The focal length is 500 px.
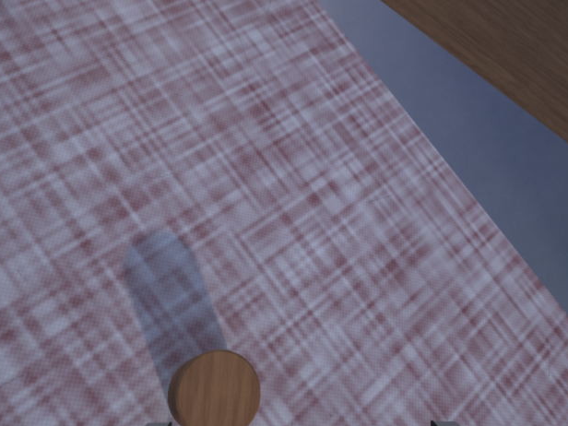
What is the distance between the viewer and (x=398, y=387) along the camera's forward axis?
0.289m

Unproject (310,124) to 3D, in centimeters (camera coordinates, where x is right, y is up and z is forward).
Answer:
(1.8, 6.0, 33.1)

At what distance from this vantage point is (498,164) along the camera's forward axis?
373 mm

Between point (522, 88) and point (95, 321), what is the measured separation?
58.22 inches

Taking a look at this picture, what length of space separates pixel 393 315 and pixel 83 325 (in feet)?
0.578

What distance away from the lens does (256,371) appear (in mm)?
268

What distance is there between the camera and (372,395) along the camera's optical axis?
0.283 metres

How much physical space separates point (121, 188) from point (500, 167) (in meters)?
0.272

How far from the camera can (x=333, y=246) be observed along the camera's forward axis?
0.306m

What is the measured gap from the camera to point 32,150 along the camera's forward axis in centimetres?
27.1

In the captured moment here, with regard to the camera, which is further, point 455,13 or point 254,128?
point 455,13

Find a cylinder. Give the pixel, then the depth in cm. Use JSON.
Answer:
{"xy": [215, 394], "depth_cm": 21.8}

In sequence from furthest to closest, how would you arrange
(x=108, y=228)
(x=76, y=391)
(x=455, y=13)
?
(x=455, y=13), (x=108, y=228), (x=76, y=391)

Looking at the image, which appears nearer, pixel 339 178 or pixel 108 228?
pixel 108 228

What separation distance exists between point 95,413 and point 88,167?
5.08 inches

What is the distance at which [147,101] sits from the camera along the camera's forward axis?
30.1 centimetres

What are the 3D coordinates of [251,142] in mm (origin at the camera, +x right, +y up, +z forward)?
(-21, 45, 313)

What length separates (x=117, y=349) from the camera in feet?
0.822
